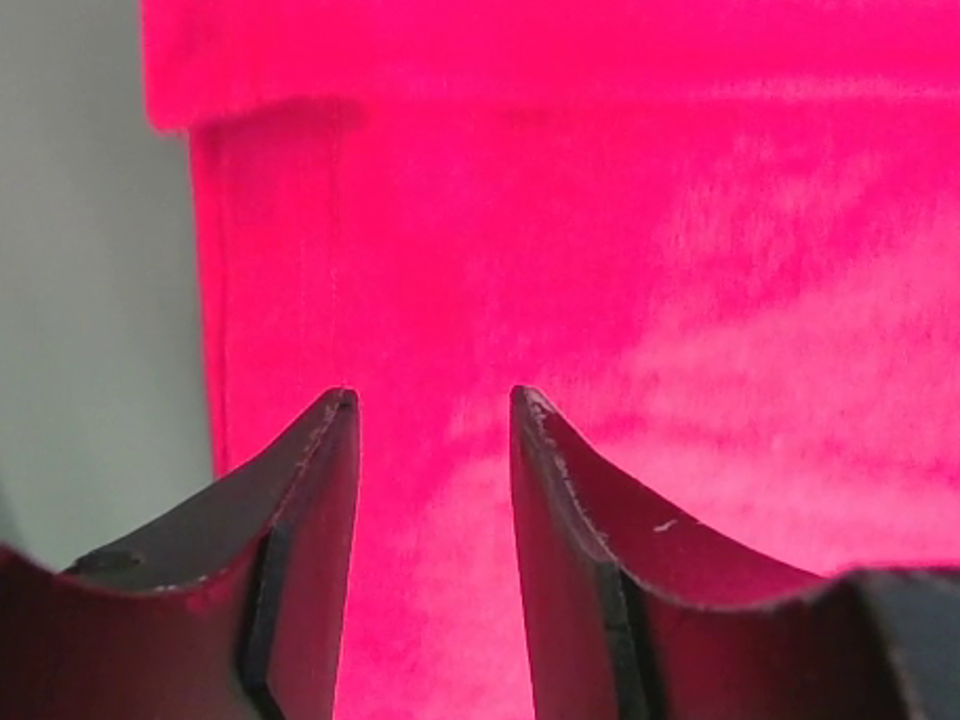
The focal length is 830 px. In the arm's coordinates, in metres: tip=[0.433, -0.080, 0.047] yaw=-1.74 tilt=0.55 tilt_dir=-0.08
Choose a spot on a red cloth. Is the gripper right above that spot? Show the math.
Red cloth: at (670, 112)
Spot straight below the gripper: (439, 354)
Error right in the picture ≈ 0.043 m
Error up in the picture ≈ 0.050 m
Picture right, in the arm's axes = (cos(yaw), sin(yaw)) = (cos(-1.74), sin(-1.74)) = (-0.168, -0.986)
Picture up, in the arm's axes = (-sin(yaw), cos(yaw)) = (0.986, -0.168)
Move = error right · picture right + error up · picture up = 0.043 · (-0.168, -0.986) + 0.050 · (0.986, -0.168) = (0.042, -0.051) m
New position = tip + move = (0.433, -0.080) + (0.042, -0.051) = (0.475, -0.131) m
Length of the move = √(0.042² + (-0.051)²) = 0.066 m
Lined up (within 0.02 m)? 0.066 ≥ 0.02, so no
